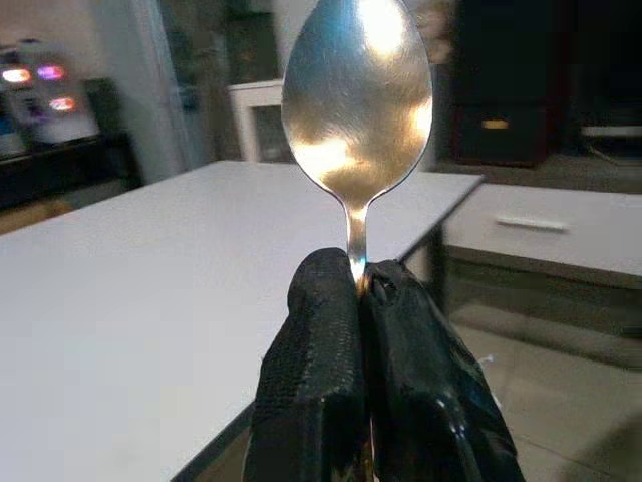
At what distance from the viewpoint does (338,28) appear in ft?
0.35

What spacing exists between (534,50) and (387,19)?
964 millimetres

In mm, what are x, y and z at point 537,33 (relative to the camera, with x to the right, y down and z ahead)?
(458, -444, 873)

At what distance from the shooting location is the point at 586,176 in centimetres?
90.6

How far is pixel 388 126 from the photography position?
0.11m

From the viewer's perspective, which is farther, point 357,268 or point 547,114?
point 547,114

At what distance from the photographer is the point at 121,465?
25.0 centimetres

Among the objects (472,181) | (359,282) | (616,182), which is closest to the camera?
(359,282)

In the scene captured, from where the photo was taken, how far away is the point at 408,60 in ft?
0.35

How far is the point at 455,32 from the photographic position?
970 millimetres

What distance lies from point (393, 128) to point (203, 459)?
0.780 ft

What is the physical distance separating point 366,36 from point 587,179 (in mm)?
987

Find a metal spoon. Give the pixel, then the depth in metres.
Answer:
(358,95), 0.110 metres

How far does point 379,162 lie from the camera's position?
0.11 meters

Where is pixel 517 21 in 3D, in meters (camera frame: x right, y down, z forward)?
(0.421, -0.476, 0.885)

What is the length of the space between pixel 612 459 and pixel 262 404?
3.552 feet

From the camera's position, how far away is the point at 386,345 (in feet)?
0.21

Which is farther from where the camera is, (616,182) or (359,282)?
(616,182)
